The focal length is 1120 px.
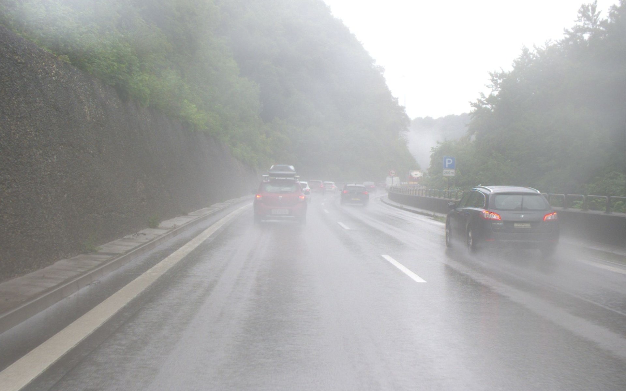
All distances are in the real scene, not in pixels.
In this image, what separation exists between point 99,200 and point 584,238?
9.32 meters

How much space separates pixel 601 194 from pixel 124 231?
36.3 meters

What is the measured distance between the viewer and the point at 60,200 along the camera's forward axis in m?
17.8

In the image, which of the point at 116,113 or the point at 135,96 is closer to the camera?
the point at 116,113

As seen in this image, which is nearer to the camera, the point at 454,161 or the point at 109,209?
the point at 109,209

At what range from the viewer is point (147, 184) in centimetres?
2894

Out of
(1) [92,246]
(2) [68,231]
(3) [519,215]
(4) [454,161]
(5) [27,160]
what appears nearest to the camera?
(5) [27,160]

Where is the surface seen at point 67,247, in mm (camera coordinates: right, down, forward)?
(-3789, 860, 17417)

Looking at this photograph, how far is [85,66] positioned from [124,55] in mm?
6210

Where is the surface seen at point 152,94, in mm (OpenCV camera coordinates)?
(-4934, -3009, 34802)

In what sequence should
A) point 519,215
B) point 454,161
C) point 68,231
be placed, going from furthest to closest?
point 454,161
point 519,215
point 68,231

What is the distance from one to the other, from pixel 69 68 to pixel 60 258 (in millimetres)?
6940

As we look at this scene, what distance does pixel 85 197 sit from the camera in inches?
792

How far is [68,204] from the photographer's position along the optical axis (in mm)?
18340

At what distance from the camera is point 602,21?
75.3 m

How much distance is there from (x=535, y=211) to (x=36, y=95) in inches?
375

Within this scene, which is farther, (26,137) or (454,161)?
(454,161)

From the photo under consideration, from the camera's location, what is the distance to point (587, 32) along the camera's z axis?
249 ft

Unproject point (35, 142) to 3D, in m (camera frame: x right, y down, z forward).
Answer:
(-4.27, -0.76, 17.34)

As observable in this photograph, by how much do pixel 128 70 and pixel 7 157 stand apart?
16091 mm

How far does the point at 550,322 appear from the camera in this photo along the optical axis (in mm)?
21330

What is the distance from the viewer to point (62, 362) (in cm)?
909

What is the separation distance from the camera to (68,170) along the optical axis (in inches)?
760
